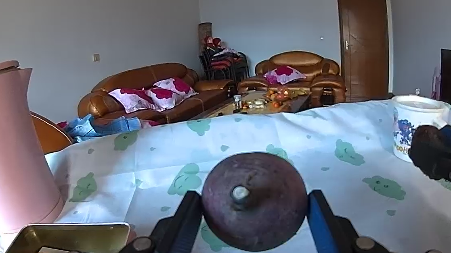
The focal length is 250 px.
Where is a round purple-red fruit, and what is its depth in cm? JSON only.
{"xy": [254, 200], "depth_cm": 9.7}
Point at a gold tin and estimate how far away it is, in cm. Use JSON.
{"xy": [58, 230], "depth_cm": 18.4}
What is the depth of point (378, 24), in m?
3.583
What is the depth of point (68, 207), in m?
0.282
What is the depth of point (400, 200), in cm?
26.1
